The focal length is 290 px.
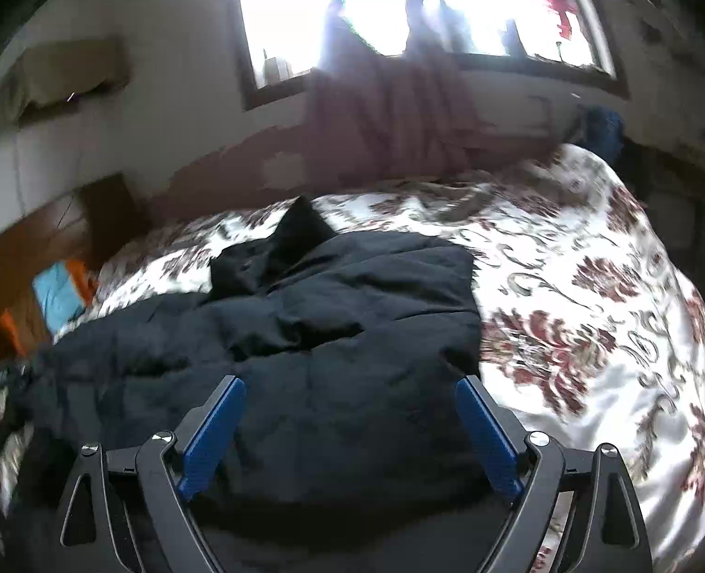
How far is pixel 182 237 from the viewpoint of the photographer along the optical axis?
96.2cm

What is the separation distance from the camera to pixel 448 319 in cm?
18.7

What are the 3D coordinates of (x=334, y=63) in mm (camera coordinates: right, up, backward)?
(-71, 881, -864)

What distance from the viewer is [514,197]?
0.688 m

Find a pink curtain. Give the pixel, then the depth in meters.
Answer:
[392,112], 0.915 meters

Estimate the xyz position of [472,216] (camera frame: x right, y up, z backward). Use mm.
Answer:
(272, 161, -597)

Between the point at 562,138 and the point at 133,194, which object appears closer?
the point at 562,138

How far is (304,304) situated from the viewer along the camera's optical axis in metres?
0.236

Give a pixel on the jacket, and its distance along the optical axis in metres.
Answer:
(345, 322), 0.203 metres

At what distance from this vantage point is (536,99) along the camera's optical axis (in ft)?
2.525

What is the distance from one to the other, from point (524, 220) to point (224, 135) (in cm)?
125.7

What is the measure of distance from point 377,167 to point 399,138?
0.484 ft

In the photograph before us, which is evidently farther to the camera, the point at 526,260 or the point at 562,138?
the point at 562,138

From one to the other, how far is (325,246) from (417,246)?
9.8 cm

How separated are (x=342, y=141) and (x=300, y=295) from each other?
0.965m

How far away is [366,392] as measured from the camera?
15.2 cm

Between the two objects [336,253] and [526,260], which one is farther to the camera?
[526,260]

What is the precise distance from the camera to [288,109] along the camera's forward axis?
3.327ft

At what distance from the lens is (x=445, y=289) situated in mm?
214
